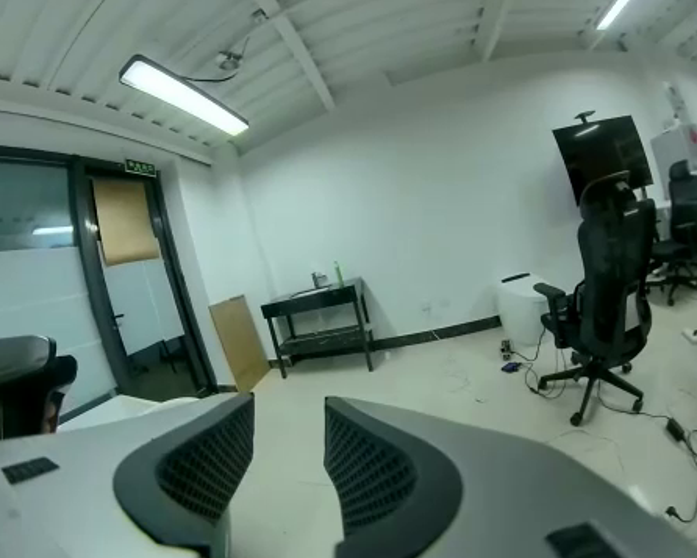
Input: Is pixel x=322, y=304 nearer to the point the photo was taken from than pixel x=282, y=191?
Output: Yes
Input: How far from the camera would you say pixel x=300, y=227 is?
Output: Roughly 8.4 ft
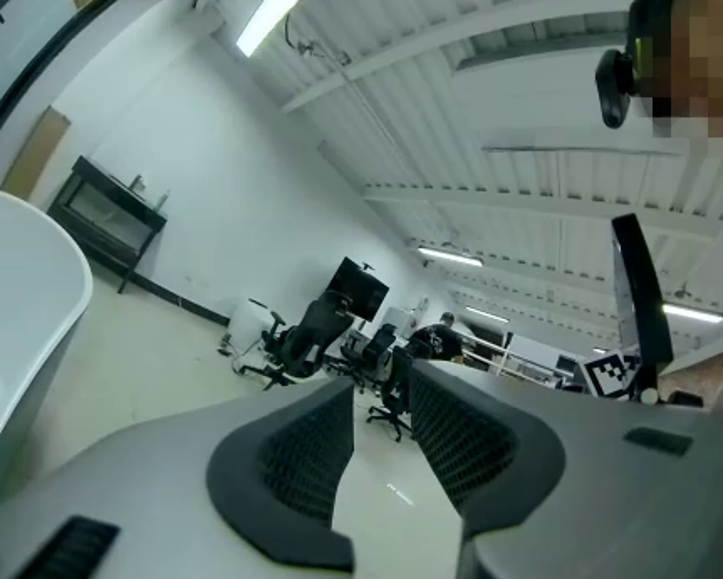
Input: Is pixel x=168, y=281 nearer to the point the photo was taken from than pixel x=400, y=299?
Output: Yes
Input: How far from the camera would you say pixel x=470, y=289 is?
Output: Roughly 17.2 ft
